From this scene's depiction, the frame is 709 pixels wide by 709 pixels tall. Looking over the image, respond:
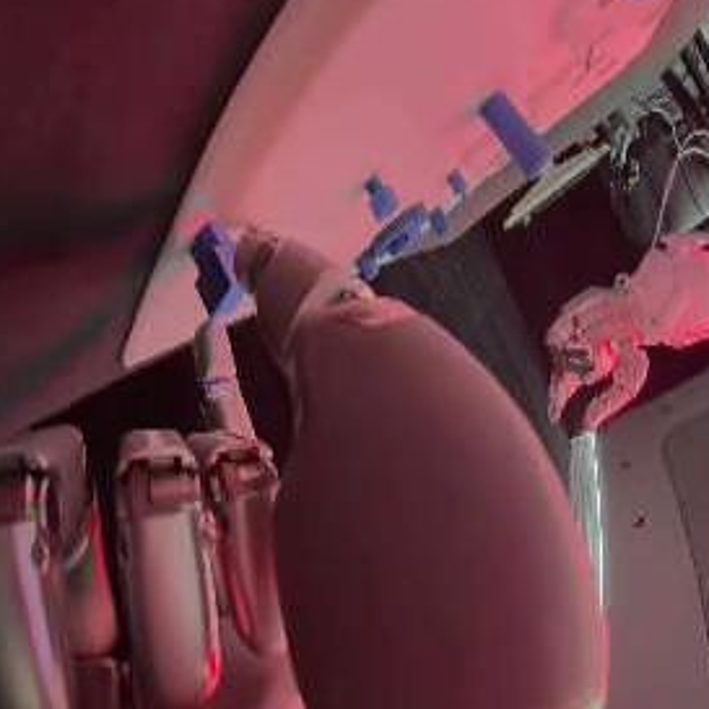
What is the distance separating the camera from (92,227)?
91 millimetres

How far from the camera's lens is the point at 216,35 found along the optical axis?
7.3 centimetres

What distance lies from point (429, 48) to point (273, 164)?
60 millimetres

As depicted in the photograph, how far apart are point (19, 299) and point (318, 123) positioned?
0.370 ft

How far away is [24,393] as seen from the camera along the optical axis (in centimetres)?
12.2

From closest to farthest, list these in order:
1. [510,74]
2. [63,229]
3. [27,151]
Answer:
[27,151]
[63,229]
[510,74]

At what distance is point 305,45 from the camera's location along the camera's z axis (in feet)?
0.258

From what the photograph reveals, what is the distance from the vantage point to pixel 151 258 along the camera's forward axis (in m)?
0.129

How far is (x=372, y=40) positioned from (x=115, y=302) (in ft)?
0.430

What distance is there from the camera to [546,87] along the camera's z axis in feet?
0.720

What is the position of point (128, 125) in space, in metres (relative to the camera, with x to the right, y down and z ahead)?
(-0.059, -0.052, 0.076)

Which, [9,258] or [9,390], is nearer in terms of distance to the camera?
[9,258]

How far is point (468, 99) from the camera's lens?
146mm

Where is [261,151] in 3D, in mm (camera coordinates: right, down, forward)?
(-28, -51, 100)

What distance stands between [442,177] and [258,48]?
22.7 centimetres

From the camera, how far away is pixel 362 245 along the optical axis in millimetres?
309

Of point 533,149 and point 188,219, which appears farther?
point 533,149

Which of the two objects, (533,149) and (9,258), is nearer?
(9,258)

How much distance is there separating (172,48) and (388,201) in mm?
105

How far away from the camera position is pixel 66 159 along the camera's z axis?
67 mm

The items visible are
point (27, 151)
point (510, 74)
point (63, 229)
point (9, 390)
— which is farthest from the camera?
point (510, 74)

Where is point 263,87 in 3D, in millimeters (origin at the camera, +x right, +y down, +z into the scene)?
(-24, -61, 87)
